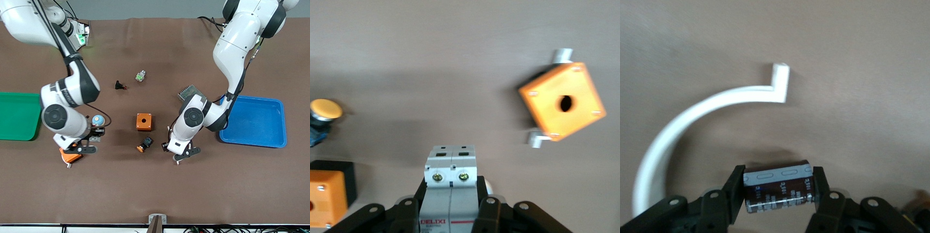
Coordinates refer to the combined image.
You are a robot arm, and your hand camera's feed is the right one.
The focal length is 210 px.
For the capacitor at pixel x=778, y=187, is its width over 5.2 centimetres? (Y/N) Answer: N
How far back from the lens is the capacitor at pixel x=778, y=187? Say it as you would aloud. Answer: thirteen centimetres
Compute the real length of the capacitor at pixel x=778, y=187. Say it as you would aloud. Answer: four centimetres
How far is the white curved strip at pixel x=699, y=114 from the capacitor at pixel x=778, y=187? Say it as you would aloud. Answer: seven centimetres
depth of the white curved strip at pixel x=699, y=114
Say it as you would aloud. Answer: thirteen centimetres
